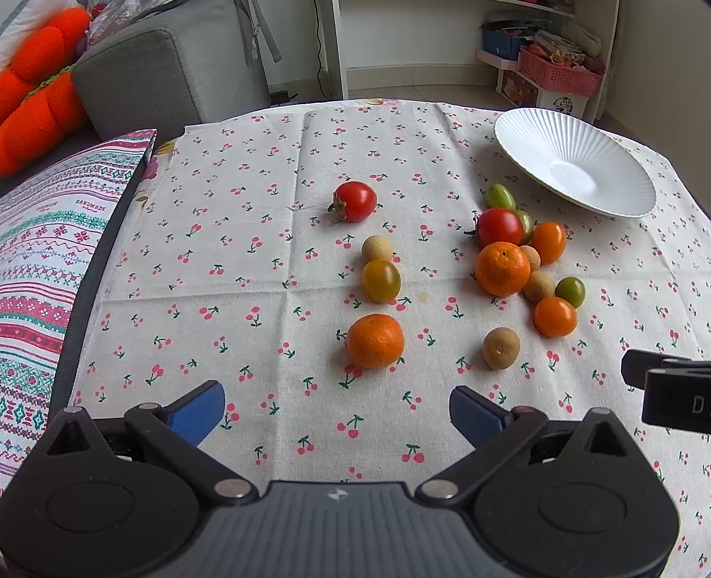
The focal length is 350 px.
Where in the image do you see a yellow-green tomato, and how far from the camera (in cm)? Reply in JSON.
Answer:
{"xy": [381, 280], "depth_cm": 25.1}

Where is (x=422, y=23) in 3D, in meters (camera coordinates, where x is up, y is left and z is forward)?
(1.037, -0.275, 1.061)

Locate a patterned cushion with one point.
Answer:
[33, 276]

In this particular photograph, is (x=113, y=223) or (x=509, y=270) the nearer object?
(x=509, y=270)

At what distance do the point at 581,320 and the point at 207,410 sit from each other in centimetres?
27.5

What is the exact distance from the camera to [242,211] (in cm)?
33.7

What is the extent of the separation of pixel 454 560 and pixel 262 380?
20.8 centimetres

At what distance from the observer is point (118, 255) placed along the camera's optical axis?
1.032 feet

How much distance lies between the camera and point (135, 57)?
0.332 m

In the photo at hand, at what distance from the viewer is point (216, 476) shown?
0.060 m

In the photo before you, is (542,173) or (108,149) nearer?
(542,173)

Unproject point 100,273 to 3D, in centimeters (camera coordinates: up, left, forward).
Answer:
(2.0, 26.6, 29.8)

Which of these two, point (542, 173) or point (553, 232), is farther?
point (542, 173)

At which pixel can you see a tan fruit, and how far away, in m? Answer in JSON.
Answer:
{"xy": [501, 347], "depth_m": 0.215}

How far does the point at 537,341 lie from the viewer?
236mm

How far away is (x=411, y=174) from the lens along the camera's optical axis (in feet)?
1.166

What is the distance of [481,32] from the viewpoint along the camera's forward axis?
109.3 cm

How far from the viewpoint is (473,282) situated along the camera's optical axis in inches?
10.67

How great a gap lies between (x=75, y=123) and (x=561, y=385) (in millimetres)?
757

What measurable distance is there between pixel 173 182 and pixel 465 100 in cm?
120.3

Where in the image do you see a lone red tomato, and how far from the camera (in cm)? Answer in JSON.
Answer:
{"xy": [354, 201], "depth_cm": 29.8}
